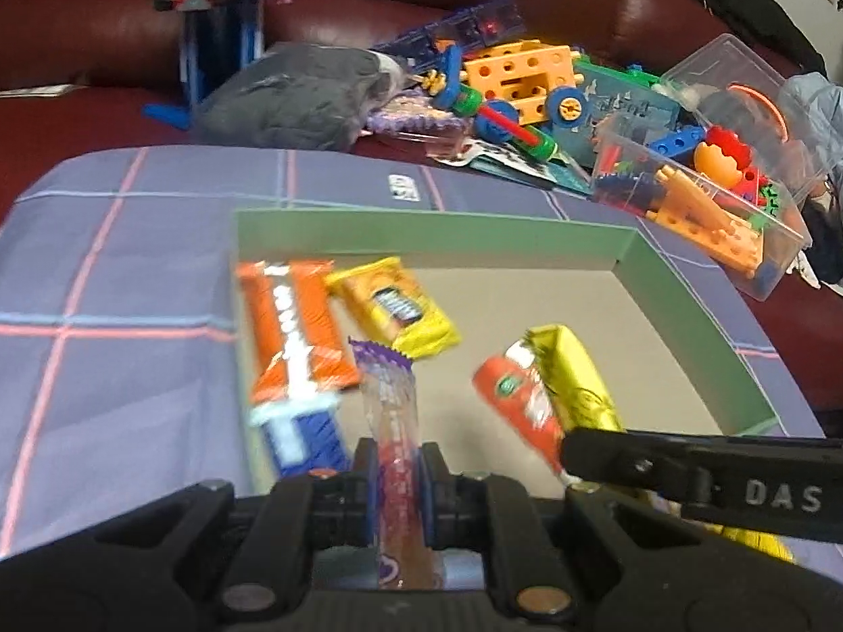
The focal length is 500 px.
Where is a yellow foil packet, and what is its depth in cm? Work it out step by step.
Position in the image: (383, 295)
Edge pixels: (357, 266), (430, 355)
Span in pixels = sqrt((430 - 357)^2 + (355 - 266)^2) = 115 px
True span: about 8.4 cm
Depth = focal length * true span / span in pixels = 500 * 8.4 / 115 = 36.5 cm
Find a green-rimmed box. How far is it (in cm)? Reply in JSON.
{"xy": [499, 274], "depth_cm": 43.2}
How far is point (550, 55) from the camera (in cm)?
66.2
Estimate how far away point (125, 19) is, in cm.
69.1
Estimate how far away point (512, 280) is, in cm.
43.0
